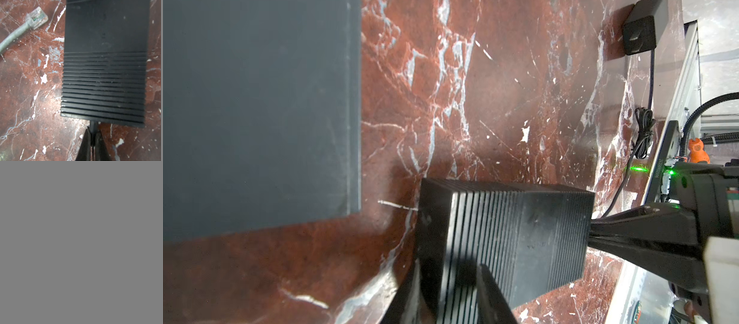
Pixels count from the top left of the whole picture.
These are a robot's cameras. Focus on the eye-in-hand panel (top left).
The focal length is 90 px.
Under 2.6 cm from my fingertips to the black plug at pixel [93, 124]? Yes.
